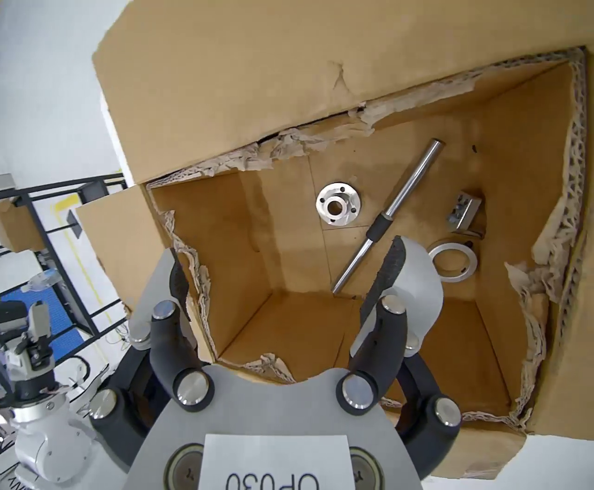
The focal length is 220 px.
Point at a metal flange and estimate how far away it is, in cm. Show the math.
Position in the image: (338, 203)
Edge pixels: (322, 188), (354, 220)
Apparent size = √((354 - 322)² + (220 - 188)²) = 45 px
Physical size ≈ 5.7 cm
Distance from the camera = focal length × physical size / apparent size = 220 × 5.7 / 45 = 27.9 cm
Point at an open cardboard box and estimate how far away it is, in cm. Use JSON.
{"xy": [223, 83], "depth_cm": 13.7}
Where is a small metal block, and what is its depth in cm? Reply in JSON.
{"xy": [465, 209], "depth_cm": 20.9}
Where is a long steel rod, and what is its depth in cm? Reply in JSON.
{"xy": [394, 209], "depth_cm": 25.0}
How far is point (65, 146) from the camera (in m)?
1.791
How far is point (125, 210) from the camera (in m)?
0.227
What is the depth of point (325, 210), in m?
0.289
